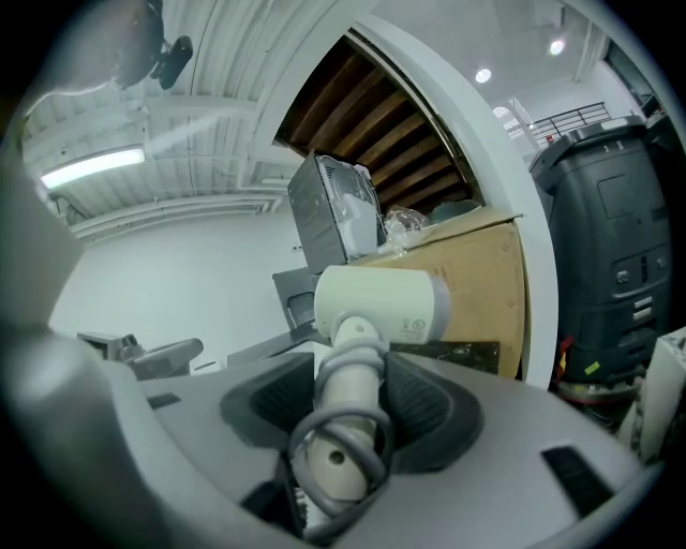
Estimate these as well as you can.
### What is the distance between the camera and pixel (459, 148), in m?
1.49

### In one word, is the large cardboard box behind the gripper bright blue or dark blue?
Brown

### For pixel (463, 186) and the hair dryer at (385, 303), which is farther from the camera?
pixel (463, 186)

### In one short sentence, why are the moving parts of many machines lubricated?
Lubrication reduces friction and wear between the moving parts.

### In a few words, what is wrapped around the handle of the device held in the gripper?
A grey cord.

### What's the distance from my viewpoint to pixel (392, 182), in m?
1.98

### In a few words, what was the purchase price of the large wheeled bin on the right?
The photo cannot show that.

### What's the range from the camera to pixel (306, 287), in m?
2.67

